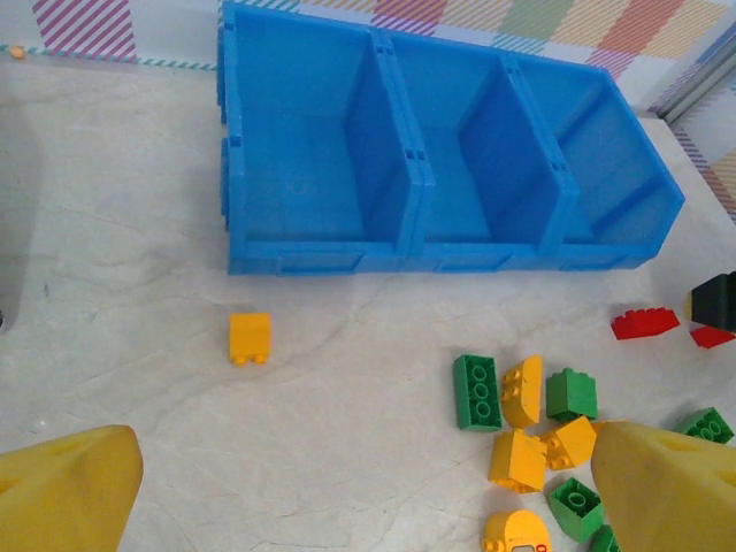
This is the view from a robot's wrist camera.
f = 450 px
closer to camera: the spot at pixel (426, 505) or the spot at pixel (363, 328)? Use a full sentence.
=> Of the spot at pixel (363, 328) and the spot at pixel (426, 505), the one nearer the lens is the spot at pixel (426, 505).
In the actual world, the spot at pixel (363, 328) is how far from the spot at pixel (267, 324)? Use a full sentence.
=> The spot at pixel (363, 328) and the spot at pixel (267, 324) sit about 95 millimetres from each other.
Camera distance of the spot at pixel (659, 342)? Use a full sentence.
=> The distance between the lens and the spot at pixel (659, 342) is 515 millimetres.
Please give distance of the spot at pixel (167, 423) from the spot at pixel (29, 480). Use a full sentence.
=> A straight line from the spot at pixel (167, 423) to the spot at pixel (29, 480) would be 290 millimetres long.
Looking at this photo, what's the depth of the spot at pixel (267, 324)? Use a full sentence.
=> Relative to the camera, the spot at pixel (267, 324) sits at a depth of 360 millimetres.
